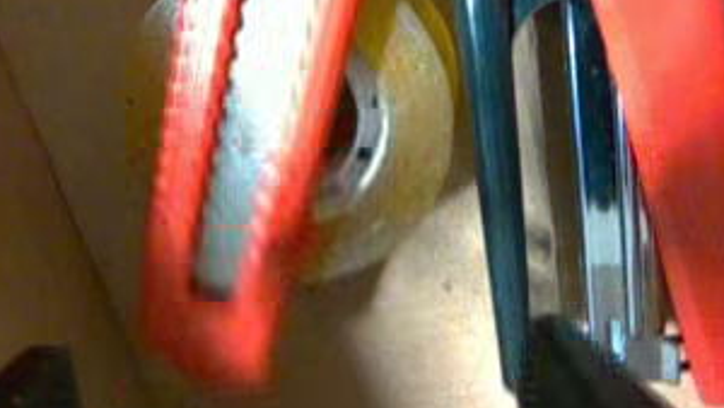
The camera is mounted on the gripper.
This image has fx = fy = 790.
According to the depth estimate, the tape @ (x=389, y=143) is 12.2 centimetres from the camera.
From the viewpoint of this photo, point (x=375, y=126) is 12.0 centimetres away.
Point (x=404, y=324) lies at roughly 16.0 centimetres from the camera.
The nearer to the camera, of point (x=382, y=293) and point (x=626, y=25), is point (x=626, y=25).
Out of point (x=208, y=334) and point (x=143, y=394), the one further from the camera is point (x=143, y=394).
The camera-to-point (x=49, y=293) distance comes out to 15.3 centimetres.
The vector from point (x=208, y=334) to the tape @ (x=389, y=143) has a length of 4.1 centimetres.
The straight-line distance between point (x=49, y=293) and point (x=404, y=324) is 7.1 centimetres.
